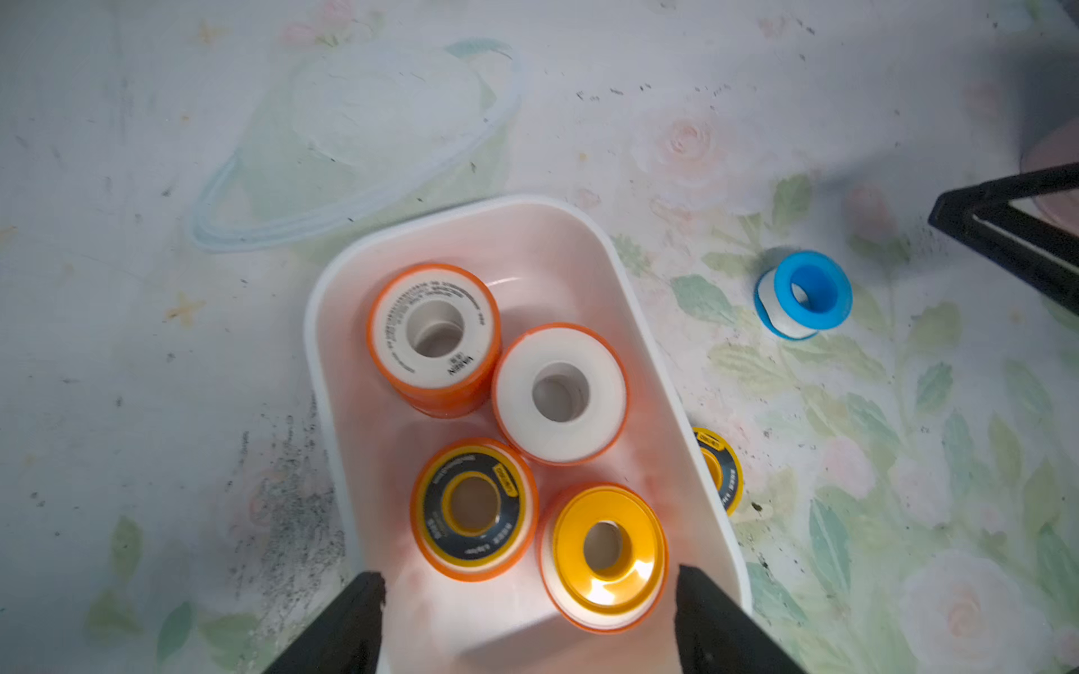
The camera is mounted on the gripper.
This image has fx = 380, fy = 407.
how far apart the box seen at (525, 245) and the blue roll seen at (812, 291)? 21.0 centimetres
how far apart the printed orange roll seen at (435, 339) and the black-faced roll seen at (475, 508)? 9.0 centimetres
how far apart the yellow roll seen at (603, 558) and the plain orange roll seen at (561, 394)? 8.7 centimetres
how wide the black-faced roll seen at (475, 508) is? 6.5 centimetres
